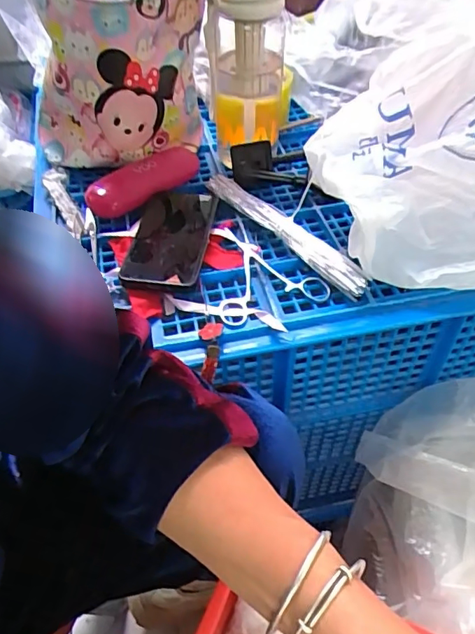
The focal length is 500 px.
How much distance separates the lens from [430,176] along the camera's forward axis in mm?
484

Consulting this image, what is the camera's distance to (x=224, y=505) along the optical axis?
292mm

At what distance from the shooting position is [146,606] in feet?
2.222

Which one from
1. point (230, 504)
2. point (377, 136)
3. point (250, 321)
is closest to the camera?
point (230, 504)

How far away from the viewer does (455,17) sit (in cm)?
51.3

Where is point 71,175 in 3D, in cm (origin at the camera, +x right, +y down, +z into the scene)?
(-20.9, -17.6, 63.4)

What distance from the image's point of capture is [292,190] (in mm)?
638

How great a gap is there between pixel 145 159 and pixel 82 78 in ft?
0.354

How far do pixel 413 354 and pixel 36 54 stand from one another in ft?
2.048

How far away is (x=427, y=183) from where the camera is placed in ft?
1.606

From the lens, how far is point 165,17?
1.788 ft

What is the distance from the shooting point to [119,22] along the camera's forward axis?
1.697 feet

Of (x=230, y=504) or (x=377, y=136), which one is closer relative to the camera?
(x=230, y=504)

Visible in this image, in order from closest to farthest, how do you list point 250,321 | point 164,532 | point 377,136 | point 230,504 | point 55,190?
point 230,504 → point 164,532 → point 250,321 → point 377,136 → point 55,190

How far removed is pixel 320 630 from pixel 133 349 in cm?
20.8

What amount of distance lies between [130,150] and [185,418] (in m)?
0.405

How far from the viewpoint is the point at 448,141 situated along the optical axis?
467mm

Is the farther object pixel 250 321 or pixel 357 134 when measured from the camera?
pixel 357 134

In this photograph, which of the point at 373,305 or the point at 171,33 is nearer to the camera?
the point at 373,305

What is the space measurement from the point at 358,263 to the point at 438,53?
200mm

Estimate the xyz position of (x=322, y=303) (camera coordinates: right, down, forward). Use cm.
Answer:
(8.4, -1.2, 50.1)

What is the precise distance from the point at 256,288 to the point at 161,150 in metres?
0.244

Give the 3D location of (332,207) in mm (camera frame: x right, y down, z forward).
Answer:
(111, -127, 604)
